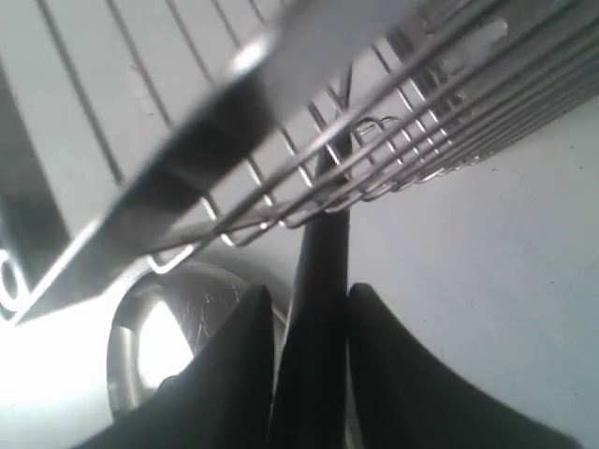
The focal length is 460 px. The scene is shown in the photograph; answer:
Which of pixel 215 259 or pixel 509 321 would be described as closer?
pixel 509 321

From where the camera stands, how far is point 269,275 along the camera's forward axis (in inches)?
12.48

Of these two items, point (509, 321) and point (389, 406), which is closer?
point (389, 406)

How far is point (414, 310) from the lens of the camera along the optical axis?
26.0cm

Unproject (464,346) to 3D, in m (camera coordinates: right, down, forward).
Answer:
(0.088, 0.075, 0.245)

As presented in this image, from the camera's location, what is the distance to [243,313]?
102 mm

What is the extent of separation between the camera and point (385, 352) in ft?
0.279

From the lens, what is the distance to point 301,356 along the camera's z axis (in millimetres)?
100

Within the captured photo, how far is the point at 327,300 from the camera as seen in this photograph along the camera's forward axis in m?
0.111

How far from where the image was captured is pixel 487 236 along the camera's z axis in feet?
0.764

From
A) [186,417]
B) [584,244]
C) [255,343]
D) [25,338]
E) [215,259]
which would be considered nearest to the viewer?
[186,417]

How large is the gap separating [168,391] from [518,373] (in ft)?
0.692

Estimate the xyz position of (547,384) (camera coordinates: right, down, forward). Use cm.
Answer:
(12.0, 8.7, 22.4)

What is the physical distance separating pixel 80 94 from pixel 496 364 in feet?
1.328

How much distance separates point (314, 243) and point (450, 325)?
0.154 m

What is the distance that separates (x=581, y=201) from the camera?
0.681ft

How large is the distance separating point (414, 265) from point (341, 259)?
0.145 metres

